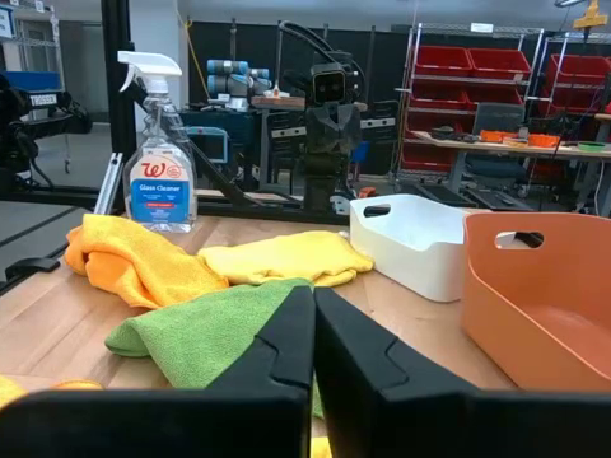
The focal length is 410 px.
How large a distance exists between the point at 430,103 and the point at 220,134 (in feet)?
6.948

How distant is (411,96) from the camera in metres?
3.819

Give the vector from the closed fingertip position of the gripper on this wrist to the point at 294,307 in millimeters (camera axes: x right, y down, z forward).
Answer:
(-5, -2, -19)

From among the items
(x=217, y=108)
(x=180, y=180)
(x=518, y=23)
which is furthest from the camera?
(x=518, y=23)

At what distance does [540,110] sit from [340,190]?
12.583ft

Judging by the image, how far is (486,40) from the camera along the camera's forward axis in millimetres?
3774

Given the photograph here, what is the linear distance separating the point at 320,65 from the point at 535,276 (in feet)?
1.255

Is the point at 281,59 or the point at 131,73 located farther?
the point at 281,59

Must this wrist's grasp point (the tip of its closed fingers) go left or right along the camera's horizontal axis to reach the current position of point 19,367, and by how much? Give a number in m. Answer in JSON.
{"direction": "left", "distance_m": 0.246}

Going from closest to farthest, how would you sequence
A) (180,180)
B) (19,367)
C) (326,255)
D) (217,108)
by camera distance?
(19,367)
(326,255)
(180,180)
(217,108)

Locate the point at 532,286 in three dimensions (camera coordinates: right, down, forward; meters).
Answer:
(0.254, 0.065, 0.482)

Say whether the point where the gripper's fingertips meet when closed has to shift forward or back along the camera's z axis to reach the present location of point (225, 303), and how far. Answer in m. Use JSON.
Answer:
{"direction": "forward", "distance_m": 0.272}

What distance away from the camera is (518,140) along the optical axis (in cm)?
285.7

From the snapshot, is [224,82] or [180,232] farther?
[224,82]

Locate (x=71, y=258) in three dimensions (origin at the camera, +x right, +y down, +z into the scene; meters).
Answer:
(-0.289, 0.037, 0.489)

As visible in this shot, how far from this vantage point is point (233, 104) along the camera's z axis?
2.566 meters

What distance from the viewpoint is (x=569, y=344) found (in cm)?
43.3

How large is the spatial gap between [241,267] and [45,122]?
0.487m

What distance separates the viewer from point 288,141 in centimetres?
59.5

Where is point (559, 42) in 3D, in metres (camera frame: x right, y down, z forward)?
(2.231, -1.647, 3.797)

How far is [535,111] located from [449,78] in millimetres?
862

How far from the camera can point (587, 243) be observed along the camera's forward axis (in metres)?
0.457

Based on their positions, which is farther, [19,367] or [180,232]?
[180,232]

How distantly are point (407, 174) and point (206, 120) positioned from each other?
197.1 centimetres

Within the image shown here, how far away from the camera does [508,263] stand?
18.39 inches

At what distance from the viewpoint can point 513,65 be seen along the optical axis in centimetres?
374.5

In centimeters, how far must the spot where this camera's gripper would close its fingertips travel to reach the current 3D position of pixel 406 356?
4.2
